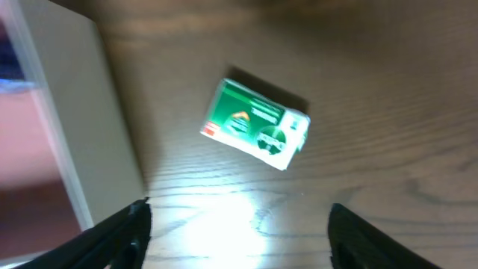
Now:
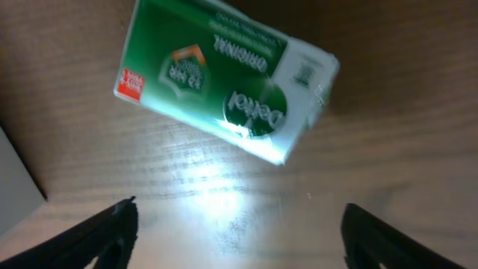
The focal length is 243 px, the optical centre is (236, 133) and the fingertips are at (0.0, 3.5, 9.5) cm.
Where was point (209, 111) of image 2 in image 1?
[249, 142]
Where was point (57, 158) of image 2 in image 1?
[158, 169]
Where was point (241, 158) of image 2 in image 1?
[263, 170]
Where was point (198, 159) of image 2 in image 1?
[238, 171]
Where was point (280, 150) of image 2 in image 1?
[284, 163]
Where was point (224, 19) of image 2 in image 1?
[256, 100]
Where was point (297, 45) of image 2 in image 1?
[290, 111]
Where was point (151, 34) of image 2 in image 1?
[223, 106]
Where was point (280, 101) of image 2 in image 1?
[283, 137]
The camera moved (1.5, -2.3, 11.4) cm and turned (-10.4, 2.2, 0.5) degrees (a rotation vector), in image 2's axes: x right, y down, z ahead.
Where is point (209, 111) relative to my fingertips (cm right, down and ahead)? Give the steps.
In image 1: (249, 142)
Lens distortion: small
With the camera's turn undone = (249, 142) rotated by (10.4, -2.2, -0.5) degrees = (240, 98)
Shift in x = 240 − 209 = 31 px
Pixels from centre = 240 − 236 = 4 px
Depth = (focal length × move right − pixels from centre × move ahead) / shift = (243 × 1.5 − 4 × 11.4) / 31 = (364.5 − 45.6) / 31 = 318.9 / 31 = 10.3 cm
Right of the camera = (x − centre x) × depth / focal length = (209 − 236) × 10.3 / 243 = -1.1 cm
Down from the camera = (y − centre y) × depth / focal length = (111 − 133) × 10.3 / 243 = -0.9 cm
From the fingertips = (right, down, depth) − fingertips = (-1.1, -0.9, 10.3) − (0.0, 3.5, 9.5) = (-1.1, -4.4, 0.8) cm
Between the fingers? no
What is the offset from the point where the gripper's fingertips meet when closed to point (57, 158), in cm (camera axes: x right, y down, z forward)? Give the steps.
In image 1: (158, 169)
Lens distortion: small
With the camera's turn undone = (158, 169) rotated by (10.4, -2.2, -0.5) degrees = (149, 126)
Shift in x = 149 − 57 = 92 px
Pixels from centre = 149 − 236 = -87 px
Depth = (focal length × move right − pixels from centre × move ahead) / shift = (243 × 1.5 − (-87) × 11.4) / 92 = (364.5 − (-991.8)) / 92 = 1356.3 / 92 = 14.7 cm
Right of the camera ≈ -11.0 cm
Down from the camera ≈ 1.5 cm
From the fingertips = (right, down, depth) − fingertips = (-11.0, 1.5, 14.7) − (0.0, 3.5, 9.5) = (-11.0, -2.0, 5.2) cm
Between the fingers? no
